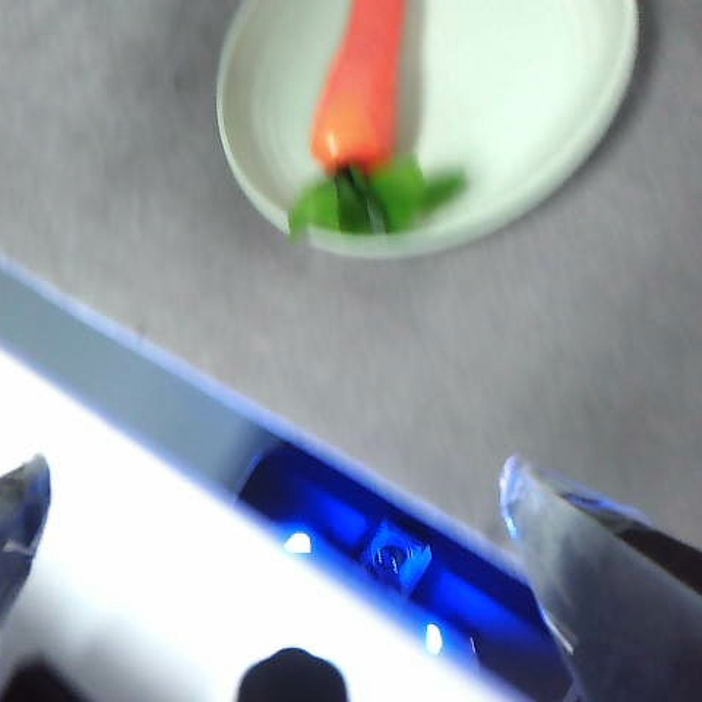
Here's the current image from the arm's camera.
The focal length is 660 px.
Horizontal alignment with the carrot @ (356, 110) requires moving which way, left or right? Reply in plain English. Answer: Confirmed: right.
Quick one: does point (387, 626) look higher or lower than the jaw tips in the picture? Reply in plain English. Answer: Point (387, 626) is lower in the picture.
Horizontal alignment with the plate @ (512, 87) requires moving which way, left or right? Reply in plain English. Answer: Confirmed: right.
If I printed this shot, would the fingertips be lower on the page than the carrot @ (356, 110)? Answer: Yes.
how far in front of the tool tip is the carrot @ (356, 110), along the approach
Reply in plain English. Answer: 20.6cm ahead.
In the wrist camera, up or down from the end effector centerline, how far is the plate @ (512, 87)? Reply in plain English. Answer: Offset is 7.5cm up.
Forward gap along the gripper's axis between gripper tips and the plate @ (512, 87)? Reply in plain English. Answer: It's 22.4cm.
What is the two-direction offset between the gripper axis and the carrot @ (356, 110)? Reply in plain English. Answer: Move the gripper 3.4cm right and 6.5cm up.
